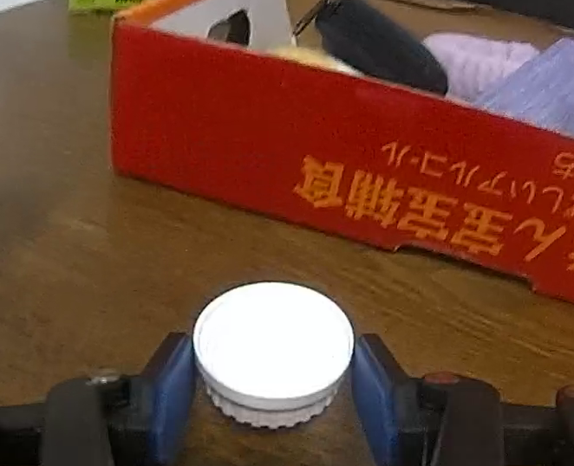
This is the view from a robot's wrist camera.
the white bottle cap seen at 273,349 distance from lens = 14.2 centimetres
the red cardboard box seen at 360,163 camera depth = 24.1 centimetres
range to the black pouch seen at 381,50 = 26.8 centimetres
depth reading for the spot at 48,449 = 7.4 centimetres
